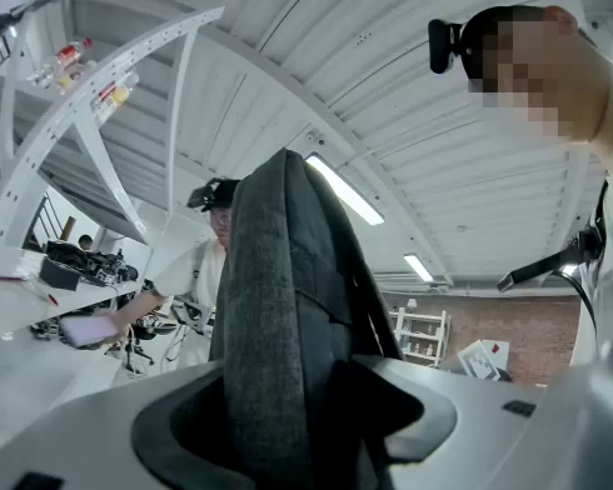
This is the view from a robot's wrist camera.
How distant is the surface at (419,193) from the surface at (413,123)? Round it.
about 0.9 m

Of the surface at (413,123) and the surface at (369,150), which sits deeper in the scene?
the surface at (369,150)

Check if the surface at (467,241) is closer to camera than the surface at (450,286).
yes

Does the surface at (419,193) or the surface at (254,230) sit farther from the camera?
the surface at (419,193)

